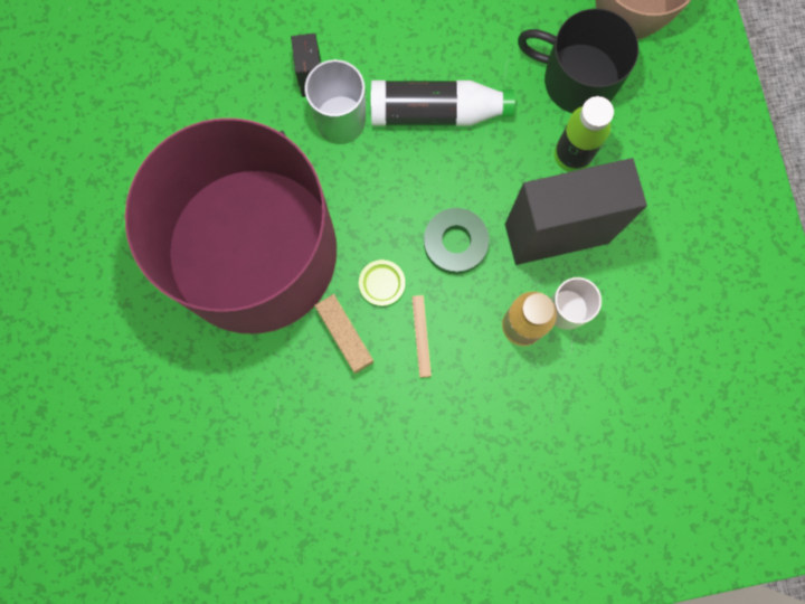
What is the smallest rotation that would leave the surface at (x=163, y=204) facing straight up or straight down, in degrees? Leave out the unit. 90
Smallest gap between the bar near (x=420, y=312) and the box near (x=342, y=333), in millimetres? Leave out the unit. 48
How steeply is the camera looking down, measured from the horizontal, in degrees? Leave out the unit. 80
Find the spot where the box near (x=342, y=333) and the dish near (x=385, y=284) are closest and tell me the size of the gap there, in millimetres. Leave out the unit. 27
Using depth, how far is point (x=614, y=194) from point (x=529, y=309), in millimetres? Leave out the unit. 135
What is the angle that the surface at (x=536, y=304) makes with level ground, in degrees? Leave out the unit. 0
